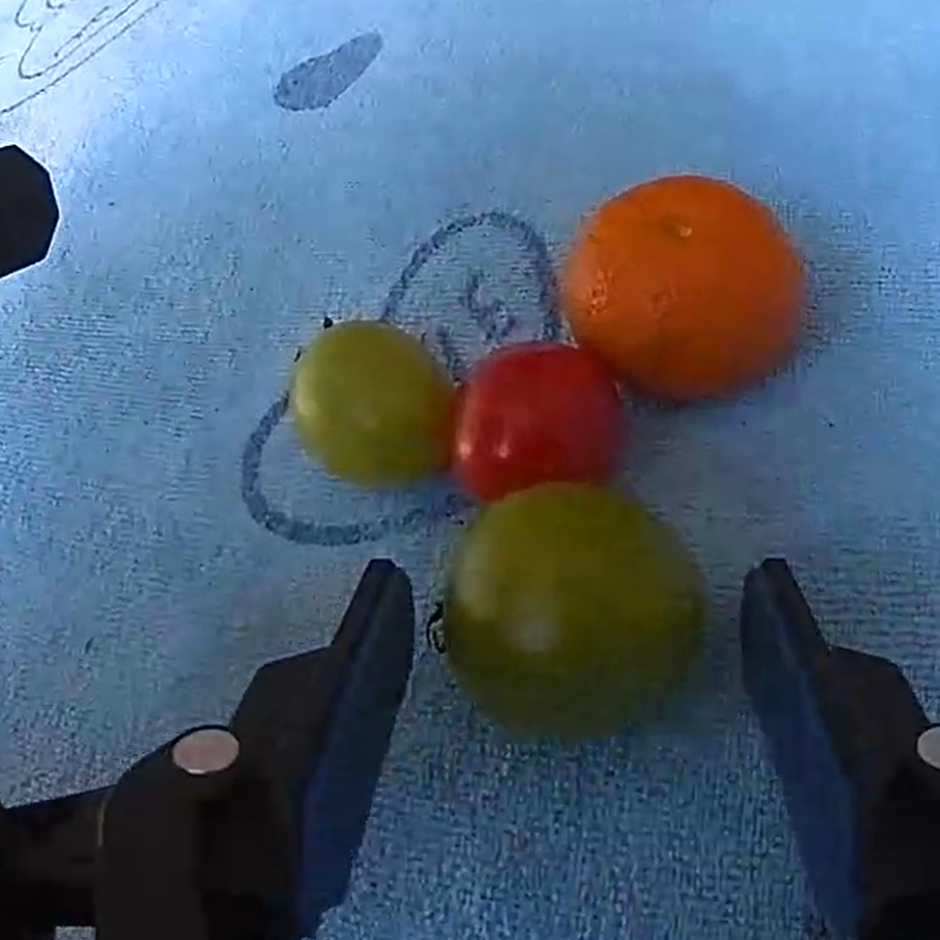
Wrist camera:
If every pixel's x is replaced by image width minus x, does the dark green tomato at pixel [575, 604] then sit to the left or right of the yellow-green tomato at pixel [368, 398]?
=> left
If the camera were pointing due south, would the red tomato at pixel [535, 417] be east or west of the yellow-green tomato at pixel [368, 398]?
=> west
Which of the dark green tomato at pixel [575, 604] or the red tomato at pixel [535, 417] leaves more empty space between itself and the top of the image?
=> the dark green tomato
